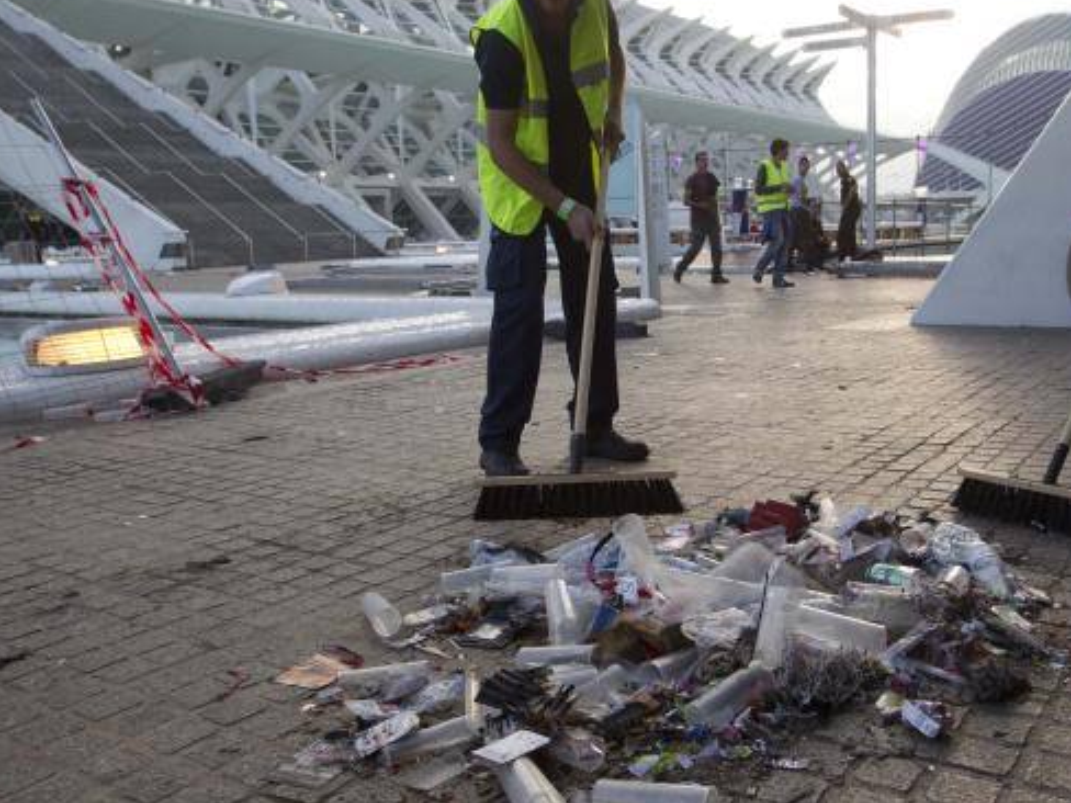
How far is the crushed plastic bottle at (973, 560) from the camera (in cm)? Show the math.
Edges: (928, 535), (1012, 586)
Real size ≈ 27.3 cm
Apparent size = √((1012 − 928)² + (586 − 535)²) = 98 px
Focal length ≈ 990 px
Distance from the camera = focal length × real size ÷ apparent size = 990 × 27.3 ÷ 98 = 275.8 cm
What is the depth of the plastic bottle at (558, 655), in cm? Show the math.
Edges: (513, 659), (593, 654)
Real size ≈ 18.2 cm
Apparent size = √((593 − 513)² + (659 − 654)²) = 80 px
Distance from the camera = focal length × real size ÷ apparent size = 990 × 18.2 ÷ 80 = 225.2 cm
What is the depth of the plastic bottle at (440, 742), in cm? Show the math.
Edges: (386, 756), (484, 723)
Real size ≈ 20.3 cm
Apparent size = √((484 − 386)² + (756 − 723)²) = 103 px
Distance from the camera = focal length × real size ÷ apparent size = 990 × 20.3 ÷ 103 = 195.1 cm
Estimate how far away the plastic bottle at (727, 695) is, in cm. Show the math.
Edges: (689, 727), (769, 668)
Real size ≈ 20.3 cm
Apparent size = √((769 − 689)² + (727 − 668)²) = 99 px
Distance from the camera = focal length × real size ÷ apparent size = 990 × 20.3 ÷ 99 = 203.0 cm
